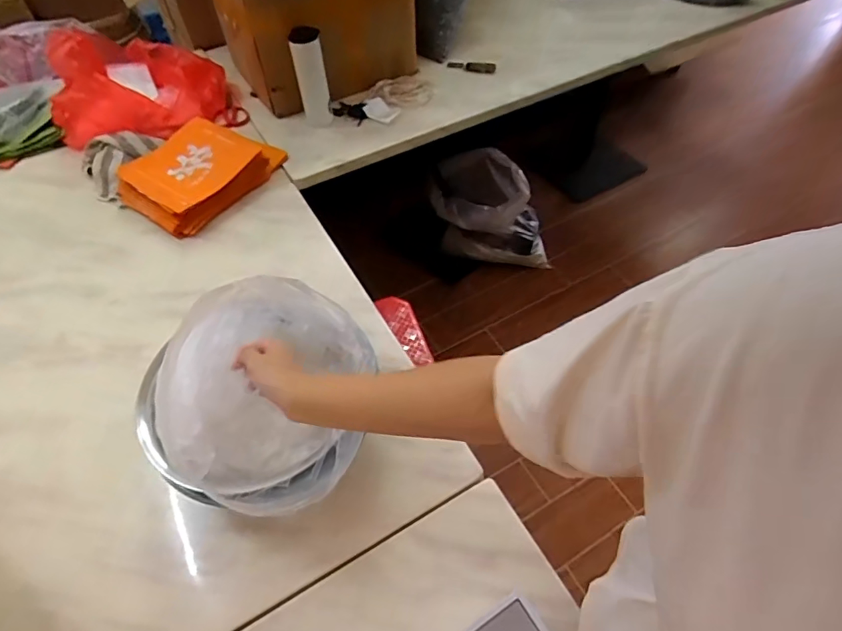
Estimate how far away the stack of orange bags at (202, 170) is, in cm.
110.6
